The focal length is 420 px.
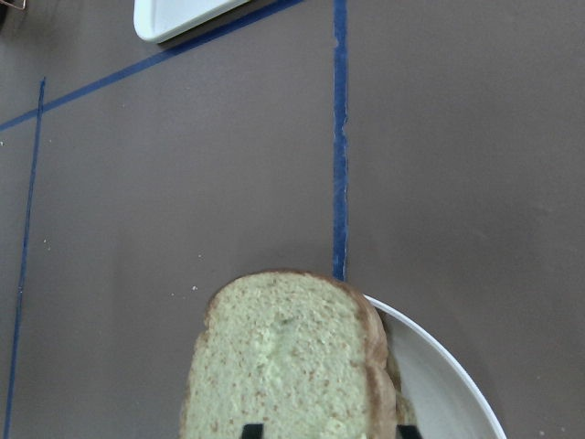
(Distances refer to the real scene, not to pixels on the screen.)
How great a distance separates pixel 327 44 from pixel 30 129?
1.335 ft

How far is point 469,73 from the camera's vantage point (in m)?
0.23

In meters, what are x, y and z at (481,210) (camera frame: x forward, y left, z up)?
(0.216, -0.096, 0.004)

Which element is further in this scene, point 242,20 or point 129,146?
point 129,146

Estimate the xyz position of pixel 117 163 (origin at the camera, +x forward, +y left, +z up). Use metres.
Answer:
(0.397, 0.165, 0.052)

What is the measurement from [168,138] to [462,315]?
267 millimetres

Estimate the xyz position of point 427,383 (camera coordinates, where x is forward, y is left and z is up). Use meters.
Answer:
(0.208, -0.066, -0.082)

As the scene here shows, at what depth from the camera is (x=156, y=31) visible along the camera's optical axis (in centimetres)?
38.2

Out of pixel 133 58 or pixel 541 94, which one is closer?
pixel 541 94

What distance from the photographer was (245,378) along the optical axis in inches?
8.10

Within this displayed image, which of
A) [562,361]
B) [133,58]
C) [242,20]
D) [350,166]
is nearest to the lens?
[562,361]

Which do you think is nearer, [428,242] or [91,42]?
[428,242]

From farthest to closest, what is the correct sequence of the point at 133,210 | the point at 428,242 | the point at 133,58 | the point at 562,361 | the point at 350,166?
the point at 133,58 → the point at 133,210 → the point at 350,166 → the point at 428,242 → the point at 562,361

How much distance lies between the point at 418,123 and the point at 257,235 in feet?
0.42

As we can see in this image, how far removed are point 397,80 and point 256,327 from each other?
16.3 centimetres

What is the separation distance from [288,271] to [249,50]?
0.615ft

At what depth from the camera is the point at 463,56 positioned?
0.23m

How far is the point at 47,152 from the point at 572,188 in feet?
1.64

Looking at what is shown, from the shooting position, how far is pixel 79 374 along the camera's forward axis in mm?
390

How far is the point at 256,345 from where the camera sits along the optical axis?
0.21 m

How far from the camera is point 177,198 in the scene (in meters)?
0.34

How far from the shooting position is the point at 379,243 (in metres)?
0.24

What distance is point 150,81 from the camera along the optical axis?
1.261 feet
